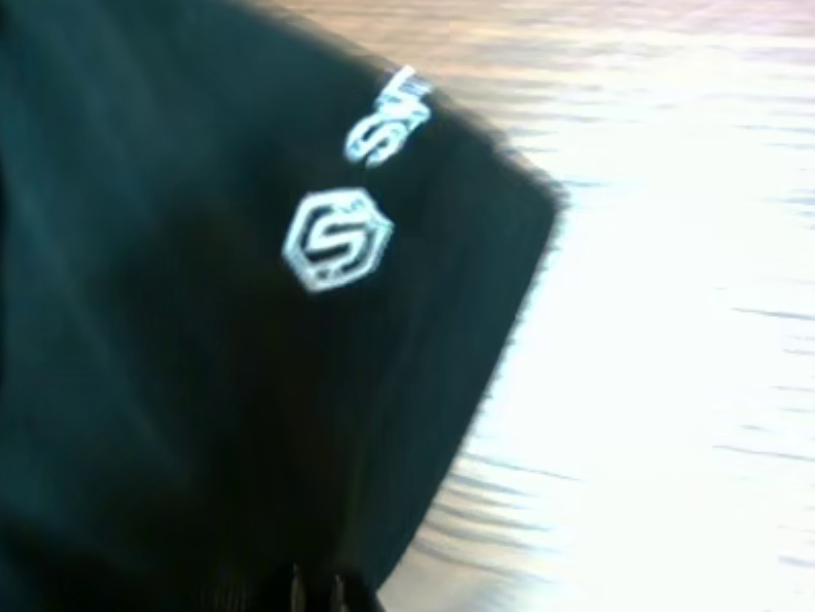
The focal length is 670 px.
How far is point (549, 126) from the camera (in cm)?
14.2
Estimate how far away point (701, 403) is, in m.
0.138
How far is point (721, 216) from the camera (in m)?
0.137
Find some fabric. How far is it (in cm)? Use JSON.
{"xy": [46, 444], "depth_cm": 16.6}
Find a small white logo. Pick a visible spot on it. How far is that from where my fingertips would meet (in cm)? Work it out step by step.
Where the fingertips would meet: pixel (314, 599), depth ≈ 9.5 cm
Small white logo: pixel (339, 235), depth ≈ 14.8 cm
Ahead = object depth - fingertip depth = 14.8 - 9.5 = 5.3 cm
Right of the fingertips ≈ 0.5 cm
Down from the fingertips ≈ -6.2 cm
Distance = √(ahead² + right² + down²) = √(5.3² + 0.5² + (-6.2)²) = 8.2 cm
